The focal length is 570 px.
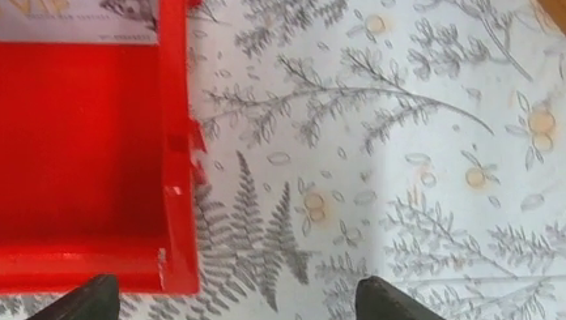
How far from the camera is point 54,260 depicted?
0.726ft

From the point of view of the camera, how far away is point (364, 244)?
10.75 inches

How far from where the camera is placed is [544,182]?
0.28 meters

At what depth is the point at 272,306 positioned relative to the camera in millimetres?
266

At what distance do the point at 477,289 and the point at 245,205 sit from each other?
0.12m

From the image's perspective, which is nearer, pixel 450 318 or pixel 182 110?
pixel 182 110

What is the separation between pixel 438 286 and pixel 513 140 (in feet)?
0.26

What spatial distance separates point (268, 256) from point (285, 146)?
0.178 feet

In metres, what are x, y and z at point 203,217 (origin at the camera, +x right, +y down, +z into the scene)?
(-0.039, 0.028, 0.272)

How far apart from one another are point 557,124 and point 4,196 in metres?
0.27

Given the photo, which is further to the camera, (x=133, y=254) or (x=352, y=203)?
(x=352, y=203)

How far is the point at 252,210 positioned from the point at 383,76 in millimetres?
93

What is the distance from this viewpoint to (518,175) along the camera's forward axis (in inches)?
11.11

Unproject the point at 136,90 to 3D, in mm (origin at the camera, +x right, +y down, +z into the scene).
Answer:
(-73, -34, 281)

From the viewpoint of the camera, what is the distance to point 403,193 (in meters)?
0.28

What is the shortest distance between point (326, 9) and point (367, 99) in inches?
1.98

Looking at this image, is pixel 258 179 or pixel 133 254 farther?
pixel 258 179

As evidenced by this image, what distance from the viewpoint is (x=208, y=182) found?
0.28m

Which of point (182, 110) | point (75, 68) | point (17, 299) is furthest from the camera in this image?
point (75, 68)

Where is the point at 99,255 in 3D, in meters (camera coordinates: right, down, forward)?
(-0.074, 0.039, 0.222)

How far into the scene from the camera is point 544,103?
0.949 feet

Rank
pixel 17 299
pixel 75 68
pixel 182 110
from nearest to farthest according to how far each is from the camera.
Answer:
pixel 182 110, pixel 17 299, pixel 75 68

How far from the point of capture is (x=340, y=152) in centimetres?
28.1
